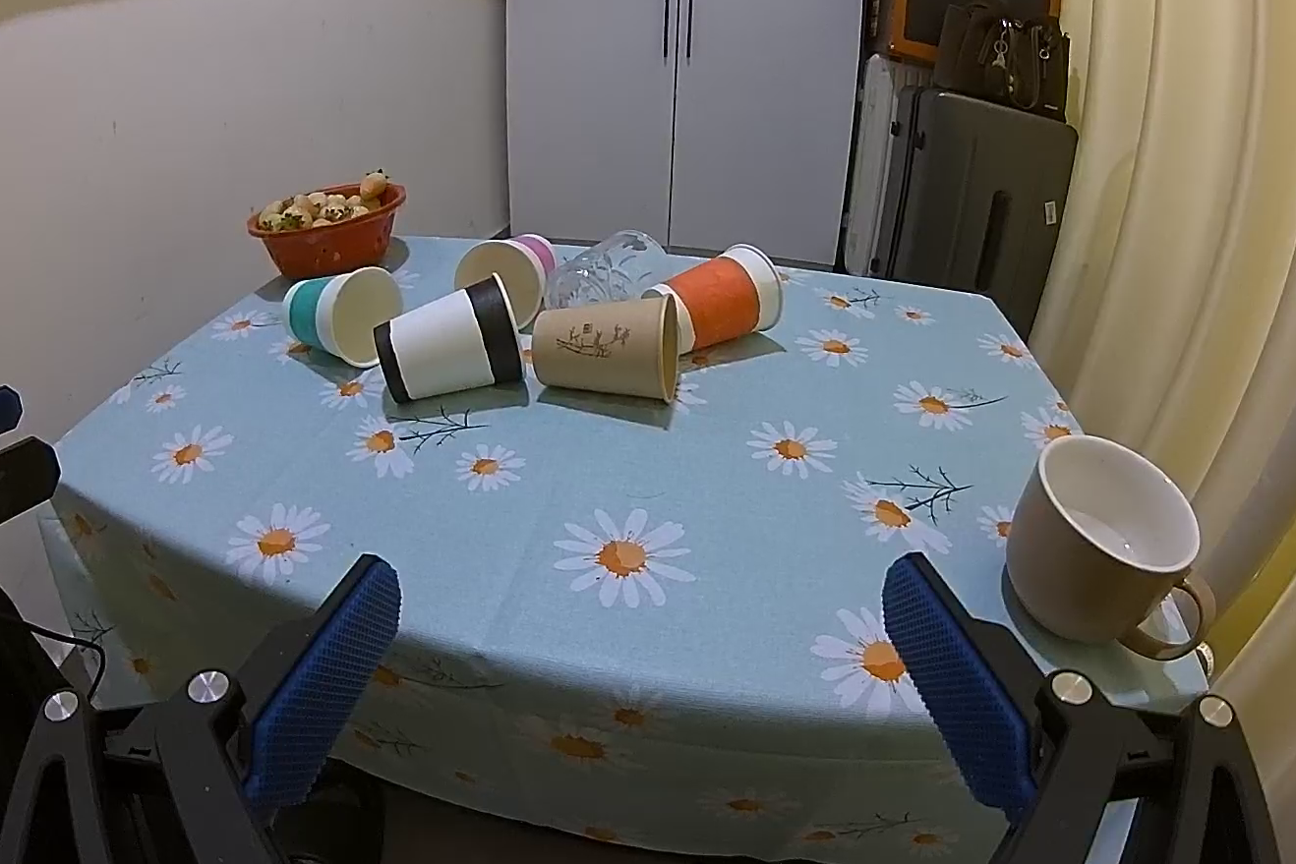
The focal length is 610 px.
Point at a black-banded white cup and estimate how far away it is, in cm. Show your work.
Position in the image: (448, 351)
Edges: (437, 300), (461, 391)
Apparent span = sqrt((461 - 437)^2 + (391 - 300)^2) = 94 px
Real span ≈ 6.2 cm
Distance from the camera = focal length * real span / apparent span = 610 * 6.2 / 94 = 40.2 cm
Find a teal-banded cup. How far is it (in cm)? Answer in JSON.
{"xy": [342, 314], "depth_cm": 40.0}
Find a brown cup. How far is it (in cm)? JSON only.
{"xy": [611, 358], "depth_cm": 37.3}
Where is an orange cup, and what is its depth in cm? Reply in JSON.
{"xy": [724, 307], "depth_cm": 43.8}
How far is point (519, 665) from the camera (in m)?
0.23
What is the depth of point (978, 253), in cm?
111.8
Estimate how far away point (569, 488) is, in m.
0.33
